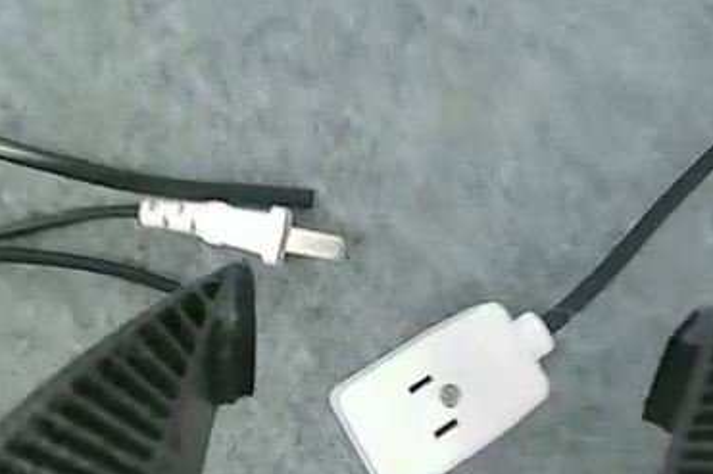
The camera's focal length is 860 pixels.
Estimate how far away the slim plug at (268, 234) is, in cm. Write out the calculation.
True size: about 5.4 cm
Opposite edges: (147, 226), (343, 239)
Size in pixels = sqrt((343 - 147)^2 + (239 - 226)^2) = 196 px
Depth = focal length * true size / size in pixels = 860 * 5.4 / 196 = 23.7 cm
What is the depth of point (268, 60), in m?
0.248
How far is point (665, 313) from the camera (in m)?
0.248
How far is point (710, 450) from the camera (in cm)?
9.2
